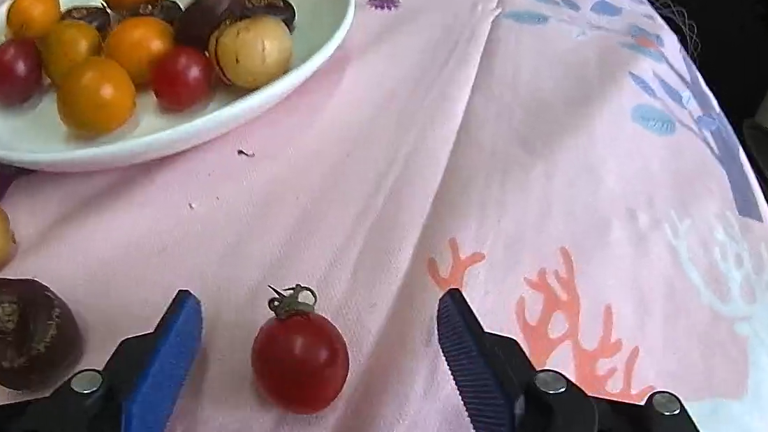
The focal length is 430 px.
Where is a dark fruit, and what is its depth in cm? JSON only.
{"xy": [23, 333], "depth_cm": 11.2}
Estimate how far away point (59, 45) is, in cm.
19.3
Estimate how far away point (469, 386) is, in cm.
8.7
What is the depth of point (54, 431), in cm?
5.5
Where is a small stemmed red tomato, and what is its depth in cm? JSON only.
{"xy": [299, 360], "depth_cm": 10.9}
